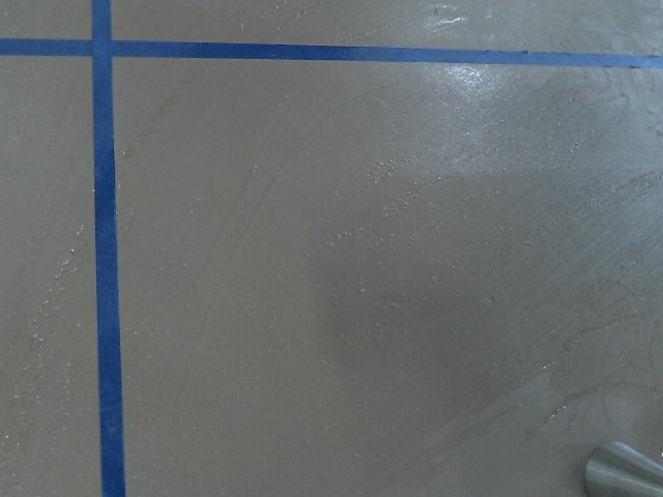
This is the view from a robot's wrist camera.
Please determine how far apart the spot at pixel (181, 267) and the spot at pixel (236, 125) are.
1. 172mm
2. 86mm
2
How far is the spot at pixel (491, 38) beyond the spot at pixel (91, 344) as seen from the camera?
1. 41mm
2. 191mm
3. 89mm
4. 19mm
3
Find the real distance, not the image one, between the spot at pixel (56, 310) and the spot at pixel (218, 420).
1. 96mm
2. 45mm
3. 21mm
1
